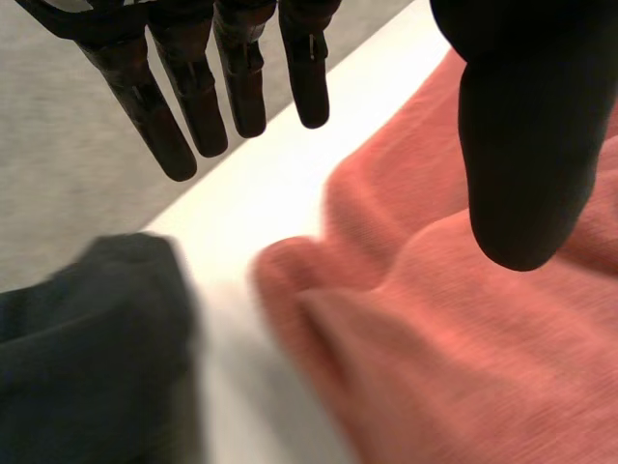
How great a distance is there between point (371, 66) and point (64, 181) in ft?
1.677

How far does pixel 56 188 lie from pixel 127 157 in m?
0.102

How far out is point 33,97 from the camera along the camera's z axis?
1.536 feet

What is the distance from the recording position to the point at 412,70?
59.3cm

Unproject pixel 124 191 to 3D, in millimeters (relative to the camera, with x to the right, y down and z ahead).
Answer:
(-274, -64, 556)

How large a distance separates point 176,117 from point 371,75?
322 millimetres

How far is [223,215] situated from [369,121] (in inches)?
9.63

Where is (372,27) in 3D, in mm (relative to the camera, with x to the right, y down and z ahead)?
(125, -415, 753)

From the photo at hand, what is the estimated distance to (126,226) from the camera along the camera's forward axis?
1.862ft

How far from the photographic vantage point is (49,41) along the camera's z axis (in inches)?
18.28

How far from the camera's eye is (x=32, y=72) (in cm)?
46.2

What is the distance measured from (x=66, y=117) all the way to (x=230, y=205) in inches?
9.47

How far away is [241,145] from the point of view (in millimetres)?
641

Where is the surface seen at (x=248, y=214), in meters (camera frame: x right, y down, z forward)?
(-0.080, -0.028, 0.496)

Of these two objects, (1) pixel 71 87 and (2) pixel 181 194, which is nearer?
(1) pixel 71 87

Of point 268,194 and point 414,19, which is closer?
point 268,194

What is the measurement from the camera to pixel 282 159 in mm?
556

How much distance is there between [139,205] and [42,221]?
0.411ft

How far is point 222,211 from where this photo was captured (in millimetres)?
523

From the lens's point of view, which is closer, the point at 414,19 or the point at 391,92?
the point at 391,92

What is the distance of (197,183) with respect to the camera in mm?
610
